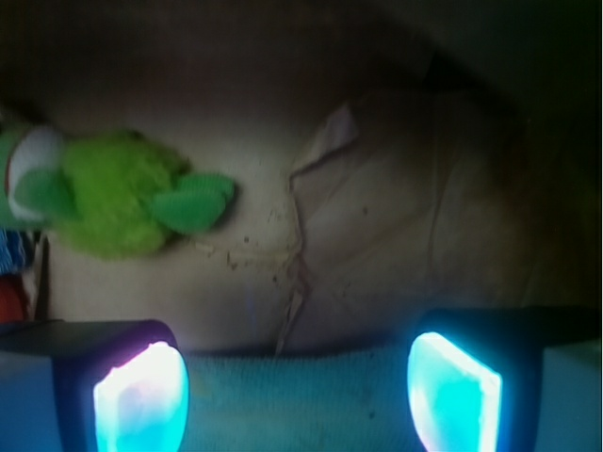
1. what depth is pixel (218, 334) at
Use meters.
Somewhere near 0.12 m.
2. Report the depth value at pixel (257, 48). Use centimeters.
11 cm, roughly.
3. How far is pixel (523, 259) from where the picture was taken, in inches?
Looks like 5 in.
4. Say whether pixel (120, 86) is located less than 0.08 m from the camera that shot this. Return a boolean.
False
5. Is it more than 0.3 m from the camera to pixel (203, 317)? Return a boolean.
False
